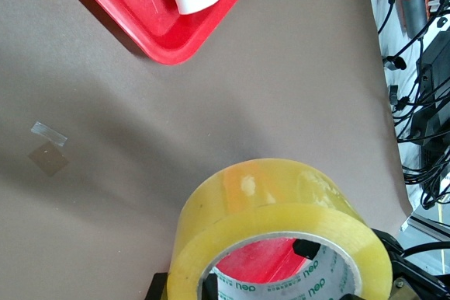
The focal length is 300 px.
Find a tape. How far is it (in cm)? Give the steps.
Pixel: (259, 200)
Edge pixels: (173, 250), (387, 256)
Size in pixels = √((387 - 173)² + (256 - 250)²) = 214 px
Real size ≈ 9.4 cm
Depth = focal length × real size / size in pixels = 300 × 9.4 / 214 = 13.2 cm
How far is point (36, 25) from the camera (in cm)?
24.1
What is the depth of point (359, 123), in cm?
57.4
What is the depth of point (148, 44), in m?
0.270
